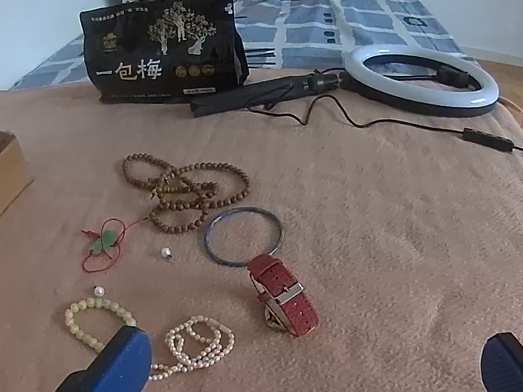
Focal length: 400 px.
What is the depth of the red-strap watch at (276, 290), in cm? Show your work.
Physical size ≈ 6.1 cm
Opposite edges: (256, 256), (302, 335)
Size in the image = √((302 - 256)² + (335 - 256)²) = 91 px
Distance from the camera = focal length · physical size / size in the image = 400 · 6.1 / 91 = 26.8 cm
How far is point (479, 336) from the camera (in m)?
0.28
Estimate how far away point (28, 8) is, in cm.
68.0
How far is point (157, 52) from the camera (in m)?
0.49
